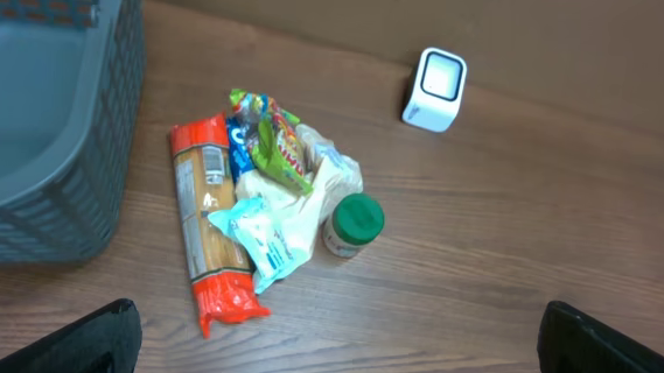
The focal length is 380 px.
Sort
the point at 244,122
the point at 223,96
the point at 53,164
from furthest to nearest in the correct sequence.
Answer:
the point at 223,96, the point at 244,122, the point at 53,164

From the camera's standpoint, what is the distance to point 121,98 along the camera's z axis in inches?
16.39

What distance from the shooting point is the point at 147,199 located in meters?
0.521

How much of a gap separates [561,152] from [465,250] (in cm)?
35.6

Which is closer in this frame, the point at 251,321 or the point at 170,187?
the point at 251,321

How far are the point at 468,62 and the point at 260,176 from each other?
499 mm

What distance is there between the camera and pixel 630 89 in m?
0.781

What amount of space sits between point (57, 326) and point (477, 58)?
80.0 centimetres

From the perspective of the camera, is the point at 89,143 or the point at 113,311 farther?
the point at 89,143

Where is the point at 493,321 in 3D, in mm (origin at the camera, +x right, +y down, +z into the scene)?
(244, 205, 571)

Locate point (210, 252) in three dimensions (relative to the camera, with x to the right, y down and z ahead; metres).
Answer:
(-0.147, 0.080, 0.461)

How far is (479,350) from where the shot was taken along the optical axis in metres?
0.545

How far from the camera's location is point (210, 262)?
0.456m

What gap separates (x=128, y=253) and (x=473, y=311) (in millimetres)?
492

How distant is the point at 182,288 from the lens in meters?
0.483

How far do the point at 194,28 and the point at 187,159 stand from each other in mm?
298

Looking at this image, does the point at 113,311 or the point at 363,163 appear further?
the point at 363,163

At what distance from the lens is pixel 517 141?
29.93 inches

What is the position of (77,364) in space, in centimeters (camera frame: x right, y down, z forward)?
(-4.8, 3.4, 7.1)

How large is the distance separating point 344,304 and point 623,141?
0.772 meters

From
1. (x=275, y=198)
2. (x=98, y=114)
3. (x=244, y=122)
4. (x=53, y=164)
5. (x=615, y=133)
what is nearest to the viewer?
(x=53, y=164)

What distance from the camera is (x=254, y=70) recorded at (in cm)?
66.9

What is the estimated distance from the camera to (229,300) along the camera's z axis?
0.442 meters
